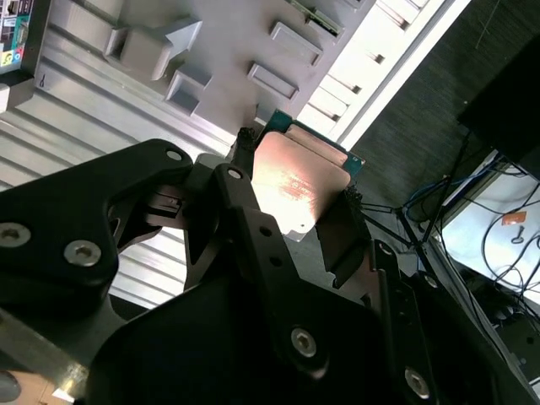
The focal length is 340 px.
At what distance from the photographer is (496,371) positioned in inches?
3.30

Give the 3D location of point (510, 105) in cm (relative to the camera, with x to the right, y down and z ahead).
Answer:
(77.7, -30.9, 106.5)

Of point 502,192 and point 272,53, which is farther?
point 502,192

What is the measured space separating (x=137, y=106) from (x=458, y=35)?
1149mm

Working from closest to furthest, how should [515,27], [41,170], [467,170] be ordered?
[41,170] → [515,27] → [467,170]

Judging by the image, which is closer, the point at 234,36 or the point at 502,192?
the point at 234,36

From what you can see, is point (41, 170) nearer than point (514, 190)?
Yes

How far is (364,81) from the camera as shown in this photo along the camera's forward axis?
0.38 meters

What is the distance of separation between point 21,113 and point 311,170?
431 millimetres

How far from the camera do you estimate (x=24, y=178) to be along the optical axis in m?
0.46

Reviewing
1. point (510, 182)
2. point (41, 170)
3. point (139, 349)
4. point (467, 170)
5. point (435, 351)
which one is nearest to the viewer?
point (139, 349)

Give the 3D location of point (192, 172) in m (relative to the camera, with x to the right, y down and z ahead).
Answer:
(-0.025, -0.009, 0.109)

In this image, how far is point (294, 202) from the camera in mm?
151

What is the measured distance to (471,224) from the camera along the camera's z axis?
4.462ft

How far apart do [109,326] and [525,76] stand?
4.550ft

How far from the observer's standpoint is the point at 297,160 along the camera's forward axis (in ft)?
0.46

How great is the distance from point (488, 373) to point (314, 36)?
34.3 centimetres

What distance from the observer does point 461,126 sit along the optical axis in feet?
4.20

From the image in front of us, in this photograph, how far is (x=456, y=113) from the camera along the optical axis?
125.1 cm

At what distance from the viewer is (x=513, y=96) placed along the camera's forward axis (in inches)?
42.10

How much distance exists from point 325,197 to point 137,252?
0.45 m

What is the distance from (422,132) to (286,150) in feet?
4.36

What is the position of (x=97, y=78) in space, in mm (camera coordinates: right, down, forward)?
(-199, -142, 386)
